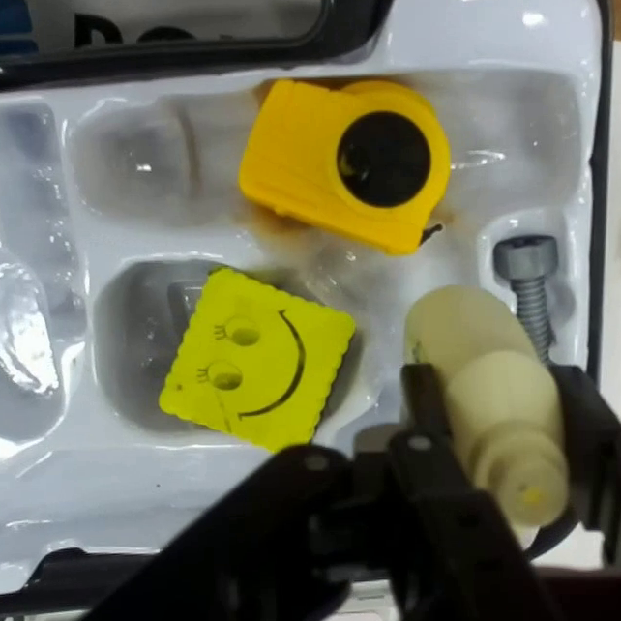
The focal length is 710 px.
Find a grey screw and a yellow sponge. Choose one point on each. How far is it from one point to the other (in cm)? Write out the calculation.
Grey screw: at (525, 254), depth ≈ 22.6 cm
Yellow sponge: at (263, 346), depth ≈ 22.4 cm
Difference in the image plane ≈ 8.8 cm
Depth difference = 22.6 - 22.4 = 0.2 cm
Distance = √(difference in the image plane² + depth difference²) = √(8.8² + 0.2²) = 8.8 cm
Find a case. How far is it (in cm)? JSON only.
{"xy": [1, 211], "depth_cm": 21.9}
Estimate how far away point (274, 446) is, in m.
0.225
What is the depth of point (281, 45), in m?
0.210
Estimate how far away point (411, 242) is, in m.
0.228
